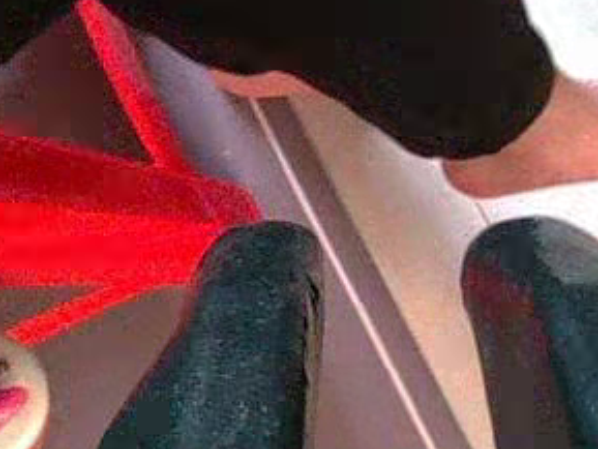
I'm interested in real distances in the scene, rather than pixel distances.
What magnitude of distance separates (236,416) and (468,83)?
0.977 ft

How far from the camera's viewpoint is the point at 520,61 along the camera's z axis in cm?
36.2

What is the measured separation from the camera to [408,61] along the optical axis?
0.30 metres

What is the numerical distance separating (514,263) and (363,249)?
58.1 cm

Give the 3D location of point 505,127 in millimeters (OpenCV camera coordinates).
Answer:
(103, -48, 410)

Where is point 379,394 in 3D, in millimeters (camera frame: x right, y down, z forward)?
(64, 133, 661)

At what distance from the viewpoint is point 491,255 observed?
3.65 inches

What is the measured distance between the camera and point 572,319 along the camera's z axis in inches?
2.78

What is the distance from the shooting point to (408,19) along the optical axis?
0.28 metres

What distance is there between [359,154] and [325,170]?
30mm

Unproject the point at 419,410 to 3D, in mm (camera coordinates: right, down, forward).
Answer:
(95, 147, 661)

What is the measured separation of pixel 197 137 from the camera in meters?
0.68

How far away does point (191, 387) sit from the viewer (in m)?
0.07

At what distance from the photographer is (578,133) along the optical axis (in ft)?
1.51

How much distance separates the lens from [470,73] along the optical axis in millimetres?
334
